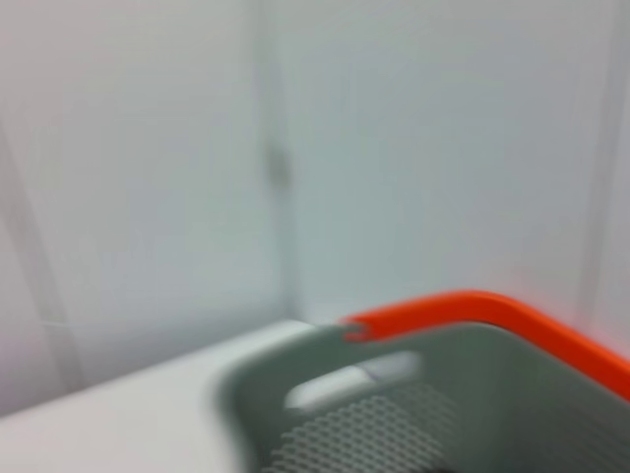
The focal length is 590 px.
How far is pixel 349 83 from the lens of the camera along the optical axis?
54.0 centimetres

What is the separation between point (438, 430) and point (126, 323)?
418 mm

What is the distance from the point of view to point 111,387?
0.657m

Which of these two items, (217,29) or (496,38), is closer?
(496,38)

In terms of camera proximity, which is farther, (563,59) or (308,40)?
(308,40)

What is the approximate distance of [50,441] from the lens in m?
0.592

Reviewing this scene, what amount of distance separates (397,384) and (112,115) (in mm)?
403

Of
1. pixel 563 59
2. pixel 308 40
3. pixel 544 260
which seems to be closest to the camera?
pixel 563 59

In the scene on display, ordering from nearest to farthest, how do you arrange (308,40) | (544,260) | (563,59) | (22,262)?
(563,59)
(544,260)
(308,40)
(22,262)

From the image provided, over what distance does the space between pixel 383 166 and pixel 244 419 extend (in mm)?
254

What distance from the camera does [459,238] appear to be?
0.494 metres

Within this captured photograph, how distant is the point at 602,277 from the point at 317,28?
32.7cm

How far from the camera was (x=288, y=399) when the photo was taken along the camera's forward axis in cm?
44.4

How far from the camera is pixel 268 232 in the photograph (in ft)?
2.498

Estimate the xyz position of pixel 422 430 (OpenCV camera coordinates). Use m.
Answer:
(0.085, 0.160, 0.501)

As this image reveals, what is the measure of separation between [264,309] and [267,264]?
0.061 metres

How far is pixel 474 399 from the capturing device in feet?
1.615

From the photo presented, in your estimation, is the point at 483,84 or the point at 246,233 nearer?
the point at 483,84

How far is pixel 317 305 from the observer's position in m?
0.730

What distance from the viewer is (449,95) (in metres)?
0.451

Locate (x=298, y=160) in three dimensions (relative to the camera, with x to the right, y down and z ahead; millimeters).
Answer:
(-24, -86, 654)

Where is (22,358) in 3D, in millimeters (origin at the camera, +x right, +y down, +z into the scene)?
(-351, 140, 706)

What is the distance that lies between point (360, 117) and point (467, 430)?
0.946 ft
